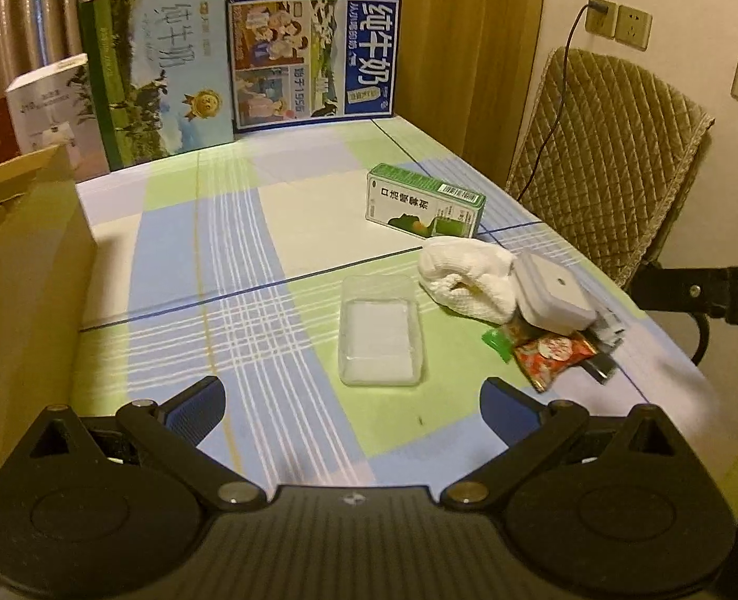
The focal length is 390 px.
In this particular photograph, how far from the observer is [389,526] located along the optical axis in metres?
0.054

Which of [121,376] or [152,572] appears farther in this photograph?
[121,376]

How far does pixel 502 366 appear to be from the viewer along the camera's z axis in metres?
0.286

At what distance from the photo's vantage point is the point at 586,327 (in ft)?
0.896

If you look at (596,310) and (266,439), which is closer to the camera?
(266,439)

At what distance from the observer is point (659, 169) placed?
22.64 inches

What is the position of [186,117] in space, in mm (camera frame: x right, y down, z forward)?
(-266, -267, 485)

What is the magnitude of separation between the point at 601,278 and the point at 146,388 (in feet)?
1.442

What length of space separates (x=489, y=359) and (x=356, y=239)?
0.586 ft

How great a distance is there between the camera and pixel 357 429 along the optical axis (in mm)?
243

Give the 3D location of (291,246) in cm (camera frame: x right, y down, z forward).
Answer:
(-7.5, -5.2, 37.4)

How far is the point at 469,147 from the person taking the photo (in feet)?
3.053

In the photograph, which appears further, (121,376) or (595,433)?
(121,376)

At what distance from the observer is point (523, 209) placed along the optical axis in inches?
18.06

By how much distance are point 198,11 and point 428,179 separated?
39.2 cm

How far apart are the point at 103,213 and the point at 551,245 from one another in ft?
1.783

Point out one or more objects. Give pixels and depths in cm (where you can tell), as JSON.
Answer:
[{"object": "crumpled white cloth", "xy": [466, 280], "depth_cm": 30.4}, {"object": "green wrapper", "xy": [495, 342], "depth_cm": 29.7}, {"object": "desk", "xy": [285, 246], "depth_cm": 37.3}, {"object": "white box", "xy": [52, 110], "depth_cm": 36.0}, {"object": "open cardboard box", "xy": [2, 288]}, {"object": "clear plastic case", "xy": [381, 330]}]

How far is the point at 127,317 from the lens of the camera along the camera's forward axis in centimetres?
29.2
